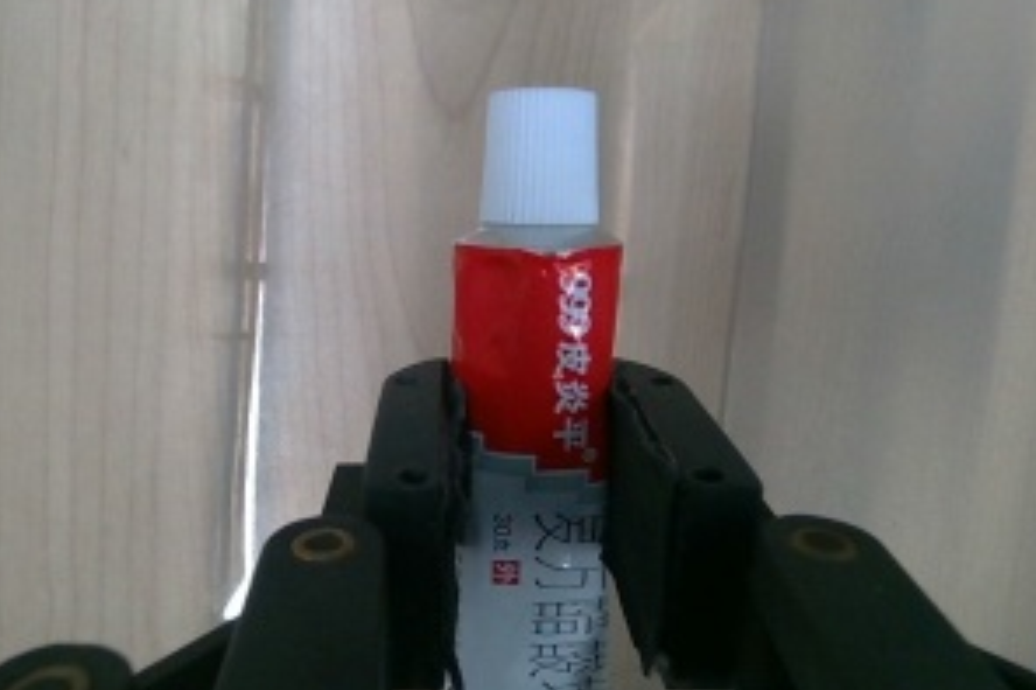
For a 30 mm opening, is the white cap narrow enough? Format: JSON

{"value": true}

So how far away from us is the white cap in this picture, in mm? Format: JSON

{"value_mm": 95}

